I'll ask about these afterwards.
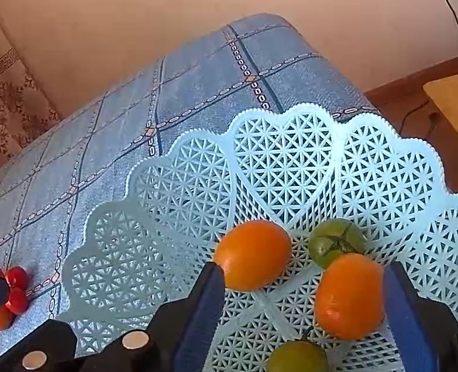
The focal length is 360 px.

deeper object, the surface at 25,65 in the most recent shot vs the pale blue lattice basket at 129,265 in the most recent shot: surface at 25,65 in the most recent shot
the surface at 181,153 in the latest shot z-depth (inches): 9.6
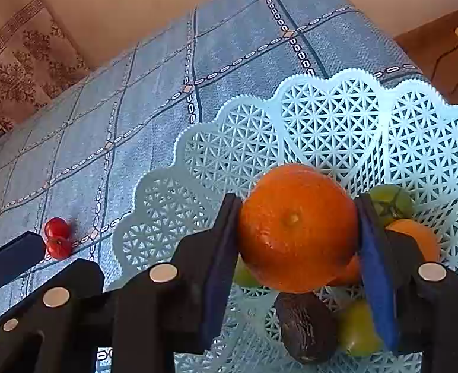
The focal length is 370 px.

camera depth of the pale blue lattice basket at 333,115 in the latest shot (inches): 8.9
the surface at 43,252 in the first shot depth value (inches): 14.4
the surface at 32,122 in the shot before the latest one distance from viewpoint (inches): 47.0
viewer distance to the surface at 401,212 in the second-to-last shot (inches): 6.8
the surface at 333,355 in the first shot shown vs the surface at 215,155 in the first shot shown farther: surface at 215,155 in the first shot shown
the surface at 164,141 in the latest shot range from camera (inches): 14.7
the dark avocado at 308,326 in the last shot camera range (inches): 6.1
